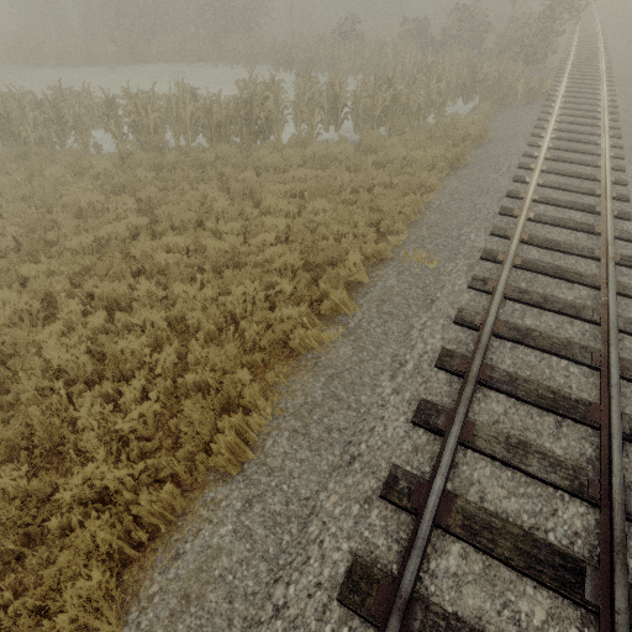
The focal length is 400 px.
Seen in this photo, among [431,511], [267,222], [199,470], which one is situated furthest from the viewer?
[267,222]

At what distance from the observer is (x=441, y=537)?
13.1ft

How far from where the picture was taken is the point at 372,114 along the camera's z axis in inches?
576

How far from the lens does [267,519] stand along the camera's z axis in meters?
4.13

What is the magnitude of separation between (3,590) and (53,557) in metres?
0.50

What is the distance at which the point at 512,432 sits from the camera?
4.91 metres

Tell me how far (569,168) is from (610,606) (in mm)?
10963

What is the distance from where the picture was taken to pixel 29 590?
155 inches

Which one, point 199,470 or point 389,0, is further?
point 389,0

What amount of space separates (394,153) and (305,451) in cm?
1047

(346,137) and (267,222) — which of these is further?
(346,137)

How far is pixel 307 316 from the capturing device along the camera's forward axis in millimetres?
6847

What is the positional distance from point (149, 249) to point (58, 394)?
3.40 m

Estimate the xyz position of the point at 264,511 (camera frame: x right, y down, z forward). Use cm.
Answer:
(-56, 207, 419)

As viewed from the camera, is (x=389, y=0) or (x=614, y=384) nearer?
(x=614, y=384)

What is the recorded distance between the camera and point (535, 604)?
11.9 ft

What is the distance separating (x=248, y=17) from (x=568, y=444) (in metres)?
34.2

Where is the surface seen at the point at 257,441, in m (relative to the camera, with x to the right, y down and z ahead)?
(-0.75, 1.57, 4.94)

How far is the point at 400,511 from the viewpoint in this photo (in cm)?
413

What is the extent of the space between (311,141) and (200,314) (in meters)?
9.92

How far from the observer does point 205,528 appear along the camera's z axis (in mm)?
4079

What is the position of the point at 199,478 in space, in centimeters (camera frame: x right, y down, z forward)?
(-140, 193, 463)

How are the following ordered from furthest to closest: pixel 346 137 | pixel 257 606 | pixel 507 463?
1. pixel 346 137
2. pixel 507 463
3. pixel 257 606
